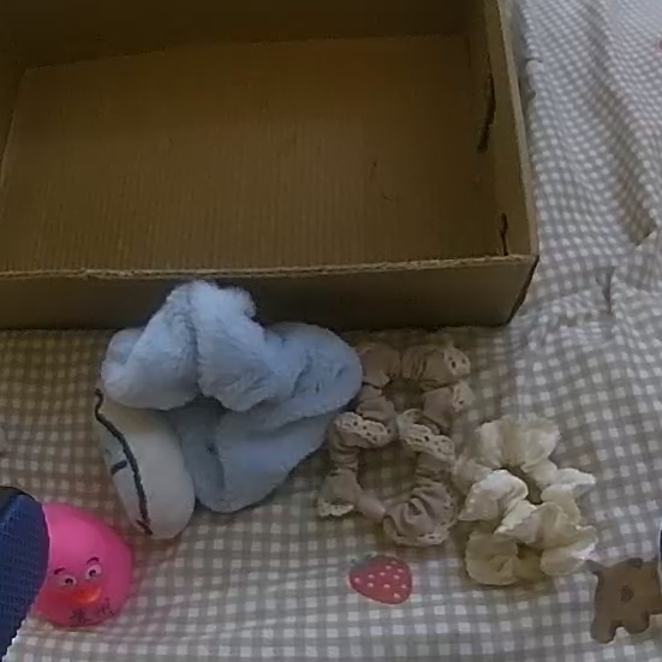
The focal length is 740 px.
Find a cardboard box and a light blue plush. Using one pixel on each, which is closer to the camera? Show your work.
Cardboard box: pixel (275, 101), depth ≈ 39.5 cm
Light blue plush: pixel (248, 394), depth ≈ 24.7 cm
Compare the depths: 24.7 < 39.5
Answer: light blue plush
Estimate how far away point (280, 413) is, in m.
0.258
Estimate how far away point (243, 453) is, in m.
0.262
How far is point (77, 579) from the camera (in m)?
0.233
